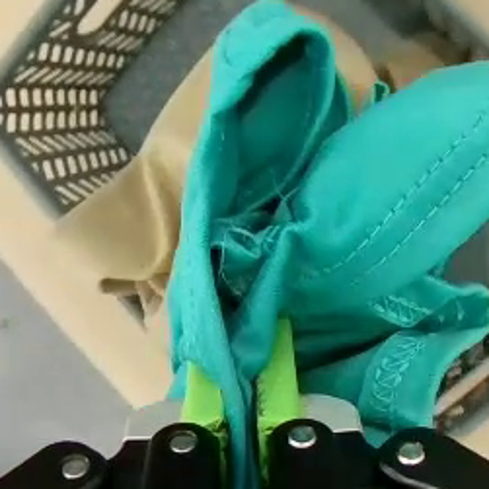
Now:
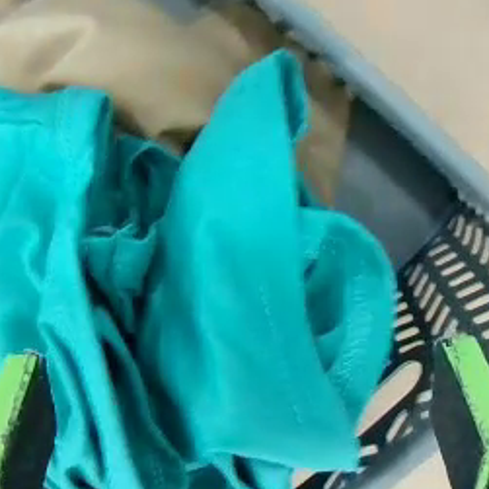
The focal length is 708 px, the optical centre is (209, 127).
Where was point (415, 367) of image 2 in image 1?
out of view
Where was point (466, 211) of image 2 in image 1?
out of view
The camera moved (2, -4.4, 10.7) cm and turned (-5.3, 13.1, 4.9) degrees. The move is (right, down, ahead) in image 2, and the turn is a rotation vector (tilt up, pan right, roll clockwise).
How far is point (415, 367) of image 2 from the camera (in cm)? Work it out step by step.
In image 1: out of view, so can't triangulate
Estimated depth ≈ 26.2 cm
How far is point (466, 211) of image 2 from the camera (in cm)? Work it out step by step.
In image 1: out of view, so can't triangulate
Estimated depth ≈ 31.2 cm
